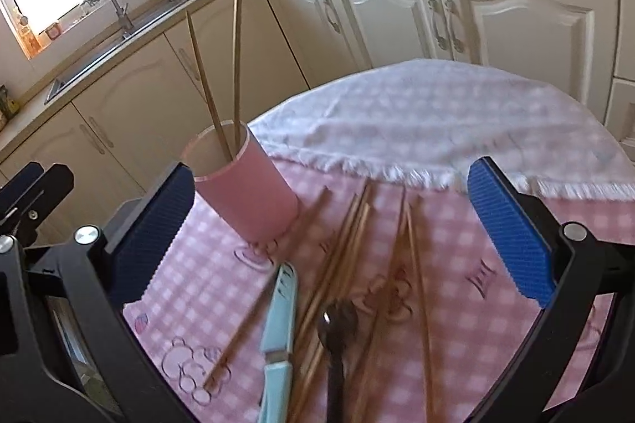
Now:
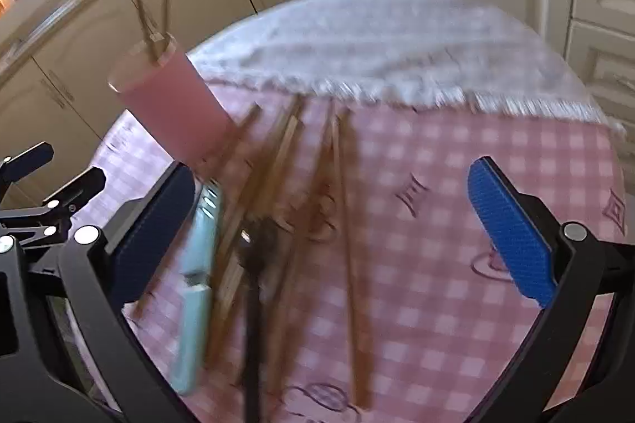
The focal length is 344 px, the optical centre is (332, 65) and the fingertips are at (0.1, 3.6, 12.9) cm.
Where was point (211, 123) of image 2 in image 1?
[282, 206]
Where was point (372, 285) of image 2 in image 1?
[445, 359]
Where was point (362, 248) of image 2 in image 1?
[437, 327]
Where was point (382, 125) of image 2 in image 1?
[452, 213]
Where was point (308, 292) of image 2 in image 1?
[387, 366]
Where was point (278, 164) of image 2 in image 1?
[353, 250]
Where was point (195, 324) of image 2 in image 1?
[278, 396]
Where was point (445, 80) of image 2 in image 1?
[509, 166]
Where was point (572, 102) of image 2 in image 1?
[622, 183]
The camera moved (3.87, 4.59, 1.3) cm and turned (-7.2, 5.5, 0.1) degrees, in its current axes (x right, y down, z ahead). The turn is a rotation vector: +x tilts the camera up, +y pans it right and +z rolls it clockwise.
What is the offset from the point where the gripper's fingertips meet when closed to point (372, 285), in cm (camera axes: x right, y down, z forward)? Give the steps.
Same point in image 1: (445, 359)
Lens distortion: too large to triangulate
Depth by eye ≈ 18.7 cm
Right of the camera ≈ 2.6 cm
Down from the camera ≈ 14.2 cm
Offset = (right, down, depth) - fingertips = (2.6, 14.2, 18.7) - (0.1, 3.6, 12.9) = (2.5, 10.6, 5.8) cm
Would the fingertips close on that exact spot? no
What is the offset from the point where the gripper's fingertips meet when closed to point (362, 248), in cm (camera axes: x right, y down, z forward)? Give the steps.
Same point in image 1: (437, 327)
Lens distortion: too large to triangulate
Depth by eye ≈ 21.0 cm
Right of the camera ≈ 2.1 cm
Down from the camera ≈ 12.5 cm
Offset = (right, down, depth) - fingertips = (2.1, 12.5, 21.0) - (0.1, 3.6, 12.9) = (2.0, 8.9, 8.1) cm
Would the fingertips close on that exact spot? no
